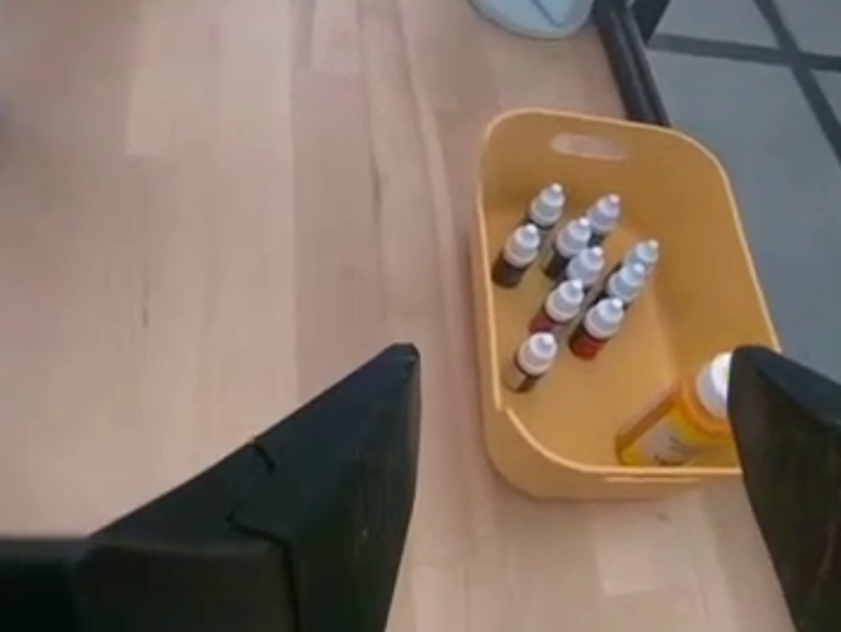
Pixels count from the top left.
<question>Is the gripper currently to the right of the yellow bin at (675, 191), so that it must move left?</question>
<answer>nope</answer>
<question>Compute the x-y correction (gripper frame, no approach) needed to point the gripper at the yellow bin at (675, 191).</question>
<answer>Shift 10.0 cm right and 7.1 cm down.</answer>
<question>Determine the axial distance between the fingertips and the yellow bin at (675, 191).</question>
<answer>That'd be 34.8 cm.</answer>
